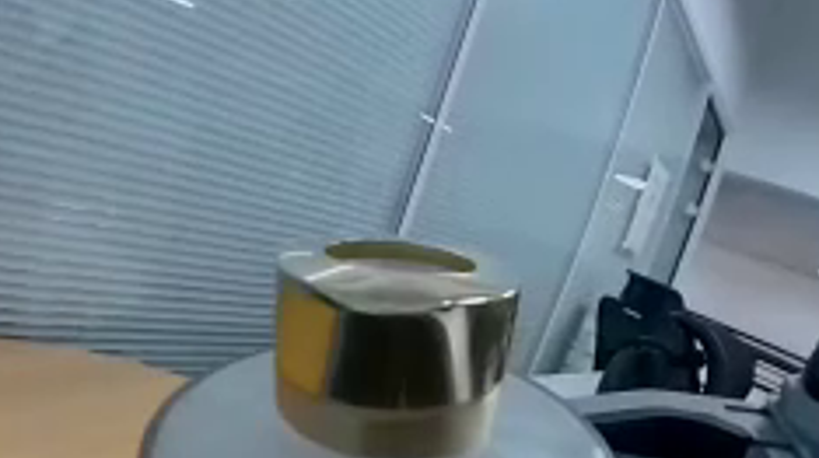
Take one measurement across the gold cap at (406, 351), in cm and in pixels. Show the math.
Physical size ≈ 2.3 cm
Edges: (278, 351), (505, 351)
Apparent size = 505 - 278 = 227 px
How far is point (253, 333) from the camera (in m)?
1.098
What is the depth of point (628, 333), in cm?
217.0
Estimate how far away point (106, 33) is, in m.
0.691
